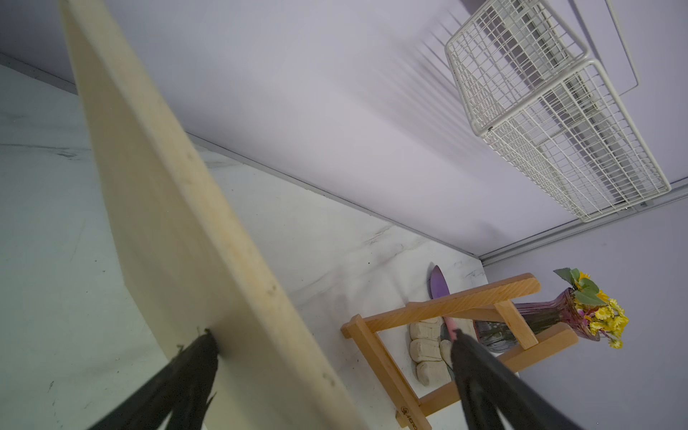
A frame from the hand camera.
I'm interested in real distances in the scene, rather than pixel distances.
distance the spot at 579,128 and the spot at 517,252
49.1 centimetres
What's the distance from my viewpoint to the spot at 164,156?
6.3 centimetres
What's the range from the camera to the spot at 468,36?
29.2 centimetres
